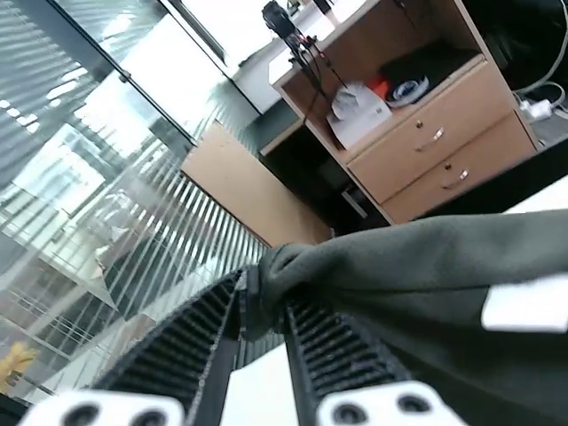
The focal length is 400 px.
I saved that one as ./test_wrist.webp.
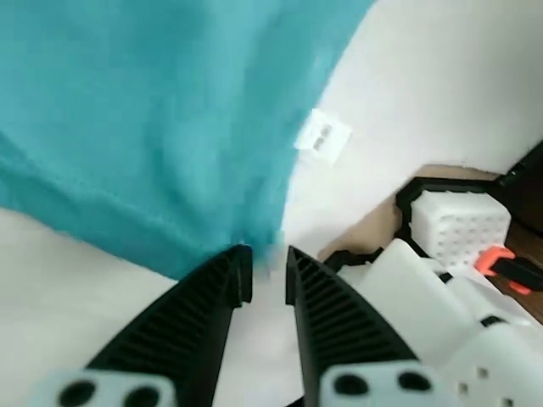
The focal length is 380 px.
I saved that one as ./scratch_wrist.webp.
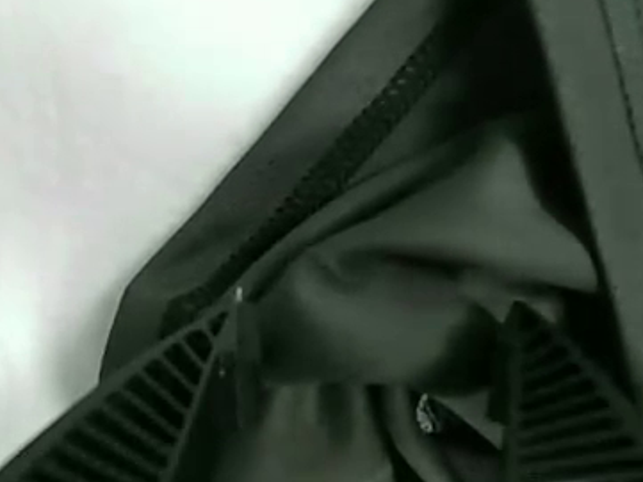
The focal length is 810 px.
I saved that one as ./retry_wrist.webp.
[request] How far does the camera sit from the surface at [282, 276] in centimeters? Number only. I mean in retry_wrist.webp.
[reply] 12
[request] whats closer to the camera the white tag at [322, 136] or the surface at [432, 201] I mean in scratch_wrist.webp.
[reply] white tag at [322, 136]
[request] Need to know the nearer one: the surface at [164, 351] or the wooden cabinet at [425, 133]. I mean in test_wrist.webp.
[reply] surface at [164, 351]
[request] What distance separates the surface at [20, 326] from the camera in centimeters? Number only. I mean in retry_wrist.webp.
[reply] 15
